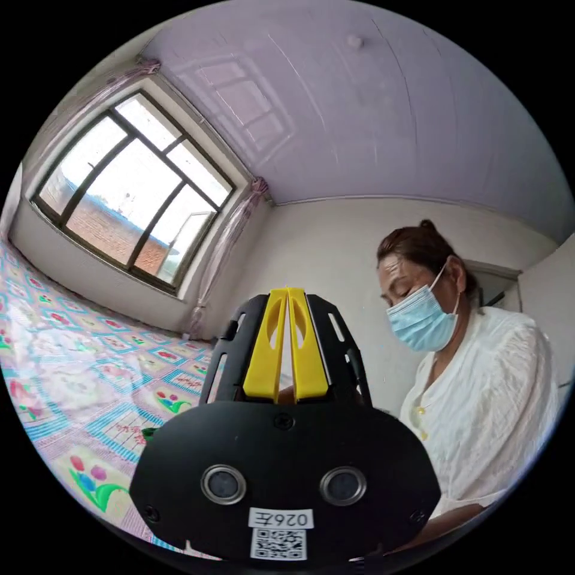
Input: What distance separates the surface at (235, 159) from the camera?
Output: approx. 6.2 feet
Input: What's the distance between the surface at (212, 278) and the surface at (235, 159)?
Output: approx. 5.7 feet
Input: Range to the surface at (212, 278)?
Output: approx. 6.8 feet
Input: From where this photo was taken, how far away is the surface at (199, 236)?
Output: approx. 7.0 feet
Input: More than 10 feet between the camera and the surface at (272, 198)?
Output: no
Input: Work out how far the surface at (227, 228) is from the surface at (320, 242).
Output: approx. 4.2 feet
